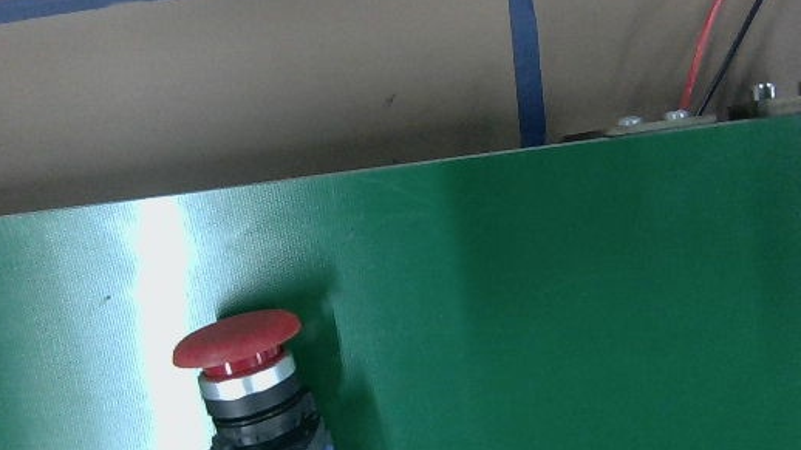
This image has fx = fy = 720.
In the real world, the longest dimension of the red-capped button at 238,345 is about 0.039 metres.
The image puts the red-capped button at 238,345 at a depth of 0.213 metres.
